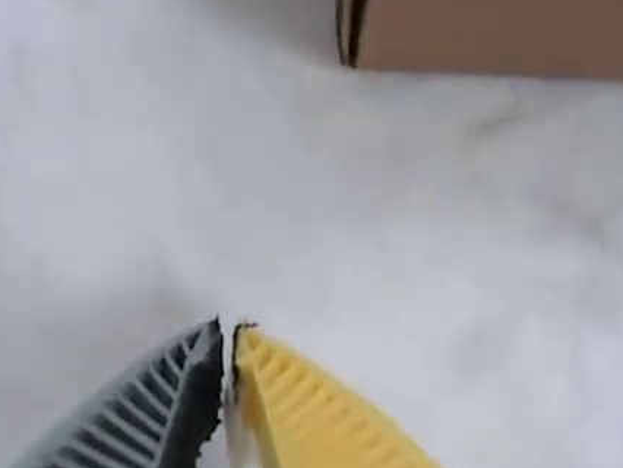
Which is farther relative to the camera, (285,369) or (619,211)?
(619,211)

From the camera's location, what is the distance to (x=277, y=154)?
17.3cm

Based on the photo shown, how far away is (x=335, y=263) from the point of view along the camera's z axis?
0.170 m

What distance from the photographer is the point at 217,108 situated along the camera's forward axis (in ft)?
0.571

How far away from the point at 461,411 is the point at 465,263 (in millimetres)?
37

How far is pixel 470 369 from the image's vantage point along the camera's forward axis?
0.551ft

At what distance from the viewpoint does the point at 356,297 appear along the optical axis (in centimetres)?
16.9

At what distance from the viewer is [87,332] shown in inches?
6.47

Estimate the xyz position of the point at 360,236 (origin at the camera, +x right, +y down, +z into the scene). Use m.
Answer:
(0.013, 0.001, 0.171)

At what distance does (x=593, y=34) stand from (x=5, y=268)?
0.157 metres

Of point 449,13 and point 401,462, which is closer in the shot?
point 401,462

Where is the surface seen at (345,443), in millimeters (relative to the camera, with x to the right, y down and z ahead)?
(5, 32, 101)

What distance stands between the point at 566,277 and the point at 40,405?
136mm

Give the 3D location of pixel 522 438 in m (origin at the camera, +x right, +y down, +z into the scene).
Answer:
(0.051, 0.050, 0.166)

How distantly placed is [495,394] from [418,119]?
73 mm

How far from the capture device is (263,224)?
170 millimetres

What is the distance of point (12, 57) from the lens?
174 mm

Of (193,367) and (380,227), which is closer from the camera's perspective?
(193,367)

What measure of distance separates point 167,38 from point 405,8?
6.4 centimetres

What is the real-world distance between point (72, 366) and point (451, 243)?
10.1cm

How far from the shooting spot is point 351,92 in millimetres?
177
